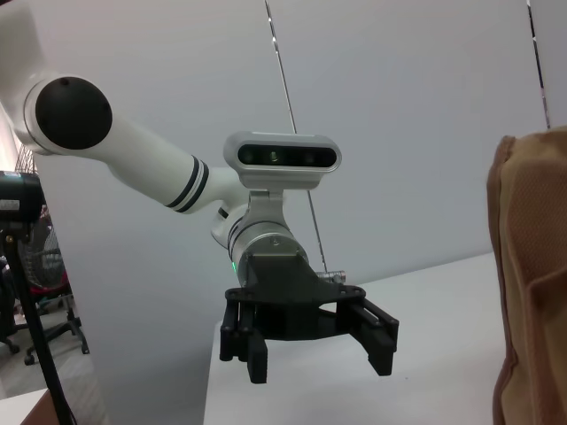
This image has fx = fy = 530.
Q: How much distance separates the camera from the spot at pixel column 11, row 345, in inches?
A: approx. 132.8 in
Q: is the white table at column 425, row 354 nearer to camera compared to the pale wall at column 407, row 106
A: yes
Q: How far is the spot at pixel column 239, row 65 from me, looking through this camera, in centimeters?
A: approx. 83.5 cm
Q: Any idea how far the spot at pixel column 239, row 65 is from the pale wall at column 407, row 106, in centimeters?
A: approx. 27.7 cm
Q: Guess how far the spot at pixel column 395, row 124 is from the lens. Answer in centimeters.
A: approx. 86.9 cm
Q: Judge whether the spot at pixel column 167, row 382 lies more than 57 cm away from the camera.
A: yes
